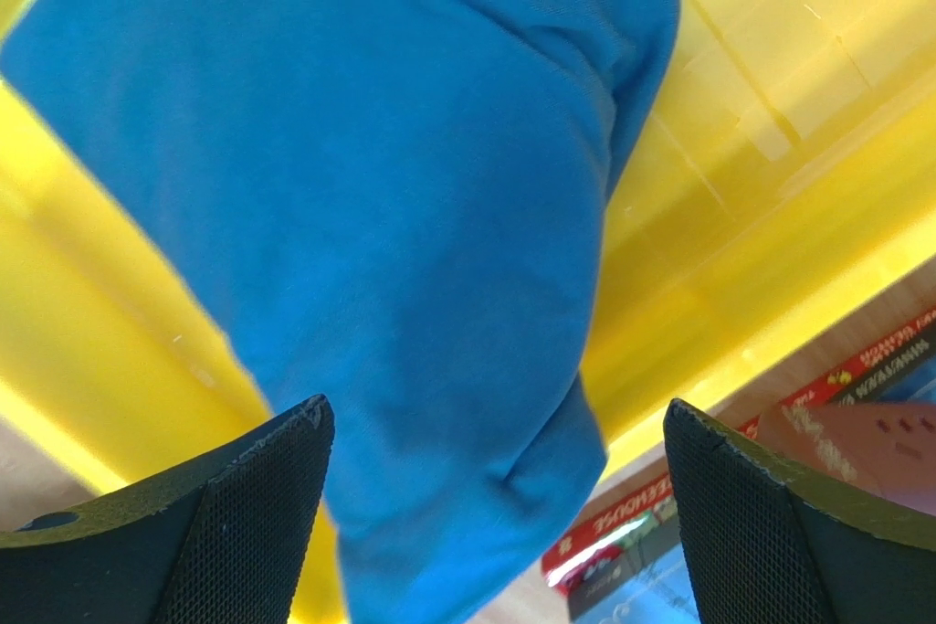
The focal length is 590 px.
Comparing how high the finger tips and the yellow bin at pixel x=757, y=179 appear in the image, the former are lower.
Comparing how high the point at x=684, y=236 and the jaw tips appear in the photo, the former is higher.
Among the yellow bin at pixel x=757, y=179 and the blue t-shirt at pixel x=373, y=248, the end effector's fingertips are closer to the blue t-shirt.
